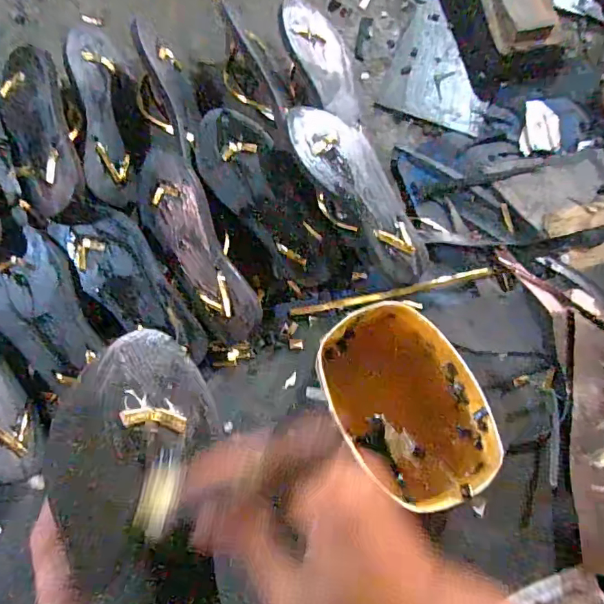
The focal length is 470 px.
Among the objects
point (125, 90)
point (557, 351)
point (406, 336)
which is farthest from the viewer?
point (125, 90)

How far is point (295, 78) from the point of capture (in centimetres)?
57.5

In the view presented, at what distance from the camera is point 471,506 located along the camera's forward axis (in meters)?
0.488

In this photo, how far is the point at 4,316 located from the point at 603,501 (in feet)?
2.142

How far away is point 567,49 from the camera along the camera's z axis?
2.165 feet

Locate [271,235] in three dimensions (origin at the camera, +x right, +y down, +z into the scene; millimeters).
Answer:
(-36, -78, 554)

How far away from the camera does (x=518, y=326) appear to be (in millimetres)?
535

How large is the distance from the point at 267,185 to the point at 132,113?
19.6cm

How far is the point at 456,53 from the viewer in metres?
0.648

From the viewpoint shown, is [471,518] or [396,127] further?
[396,127]

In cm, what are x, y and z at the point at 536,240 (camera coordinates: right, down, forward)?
(28.6, -7.4, 57.2)

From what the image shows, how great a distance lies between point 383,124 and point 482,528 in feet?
1.641

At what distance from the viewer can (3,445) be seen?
0.468 m

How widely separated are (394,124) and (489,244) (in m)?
0.205

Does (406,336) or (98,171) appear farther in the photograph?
(98,171)

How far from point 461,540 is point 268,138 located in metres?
0.486

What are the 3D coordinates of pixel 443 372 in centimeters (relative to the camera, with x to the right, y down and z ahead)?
(14.0, 6.9, 46.2)

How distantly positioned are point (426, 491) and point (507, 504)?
0.111 meters

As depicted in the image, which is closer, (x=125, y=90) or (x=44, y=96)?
(x=44, y=96)

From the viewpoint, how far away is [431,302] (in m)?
0.547

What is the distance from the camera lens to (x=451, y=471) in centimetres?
44.6

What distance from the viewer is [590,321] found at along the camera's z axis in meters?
0.522

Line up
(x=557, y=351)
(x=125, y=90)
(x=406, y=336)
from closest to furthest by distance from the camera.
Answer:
(x=406, y=336) → (x=557, y=351) → (x=125, y=90)
